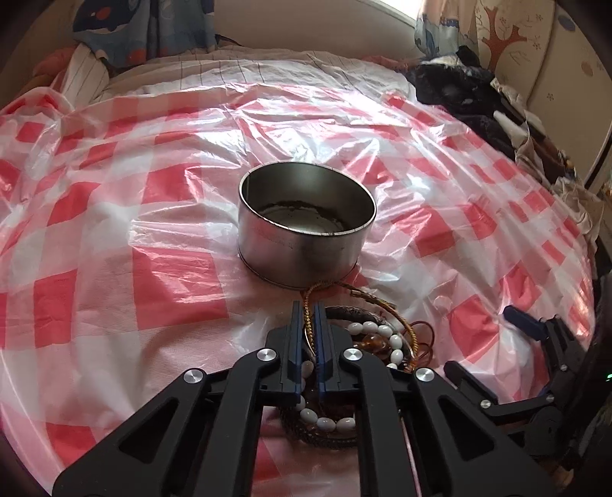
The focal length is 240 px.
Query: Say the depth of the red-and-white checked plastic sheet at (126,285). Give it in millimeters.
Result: roughly 112 millimeters
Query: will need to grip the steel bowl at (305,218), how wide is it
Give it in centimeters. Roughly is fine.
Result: roughly 8 centimeters
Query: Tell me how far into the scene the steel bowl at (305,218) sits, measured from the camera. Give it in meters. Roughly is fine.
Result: roughly 0.20 meters
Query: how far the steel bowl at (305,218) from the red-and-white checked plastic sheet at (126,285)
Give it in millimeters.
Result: roughly 148 millimeters
